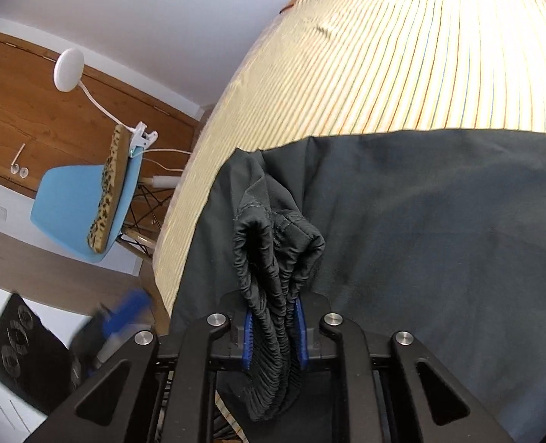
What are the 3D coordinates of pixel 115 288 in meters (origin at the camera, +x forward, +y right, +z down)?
(1.221, -1.000, 0.435)

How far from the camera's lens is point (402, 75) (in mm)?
124

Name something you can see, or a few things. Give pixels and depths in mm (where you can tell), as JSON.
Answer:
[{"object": "striped yellow bed", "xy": [402, 57], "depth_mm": 125}, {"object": "blue chair", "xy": [73, 199], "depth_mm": 746}, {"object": "white clip lamp", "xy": [69, 69]}, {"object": "wooden door", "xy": [4, 99]}]

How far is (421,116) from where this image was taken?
4.36 inches

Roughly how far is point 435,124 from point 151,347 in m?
0.169

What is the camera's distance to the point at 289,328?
0.099 metres

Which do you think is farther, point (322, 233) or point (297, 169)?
point (297, 169)

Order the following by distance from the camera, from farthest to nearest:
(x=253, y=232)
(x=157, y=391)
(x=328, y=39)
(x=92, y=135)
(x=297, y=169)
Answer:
1. (x=92, y=135)
2. (x=328, y=39)
3. (x=297, y=169)
4. (x=253, y=232)
5. (x=157, y=391)

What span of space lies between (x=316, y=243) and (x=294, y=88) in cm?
18.1

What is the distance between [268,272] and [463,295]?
88 millimetres

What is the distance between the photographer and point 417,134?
0.356 ft

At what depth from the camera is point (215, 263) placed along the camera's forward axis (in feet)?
0.663

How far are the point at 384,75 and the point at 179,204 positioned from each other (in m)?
0.326

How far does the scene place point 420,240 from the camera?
97 millimetres

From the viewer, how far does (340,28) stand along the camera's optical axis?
0.184 m

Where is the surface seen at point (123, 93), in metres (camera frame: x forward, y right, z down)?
(1.285, -1.096, -0.936)

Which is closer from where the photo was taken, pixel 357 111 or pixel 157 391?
pixel 157 391

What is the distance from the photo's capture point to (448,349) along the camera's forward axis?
0.236 ft
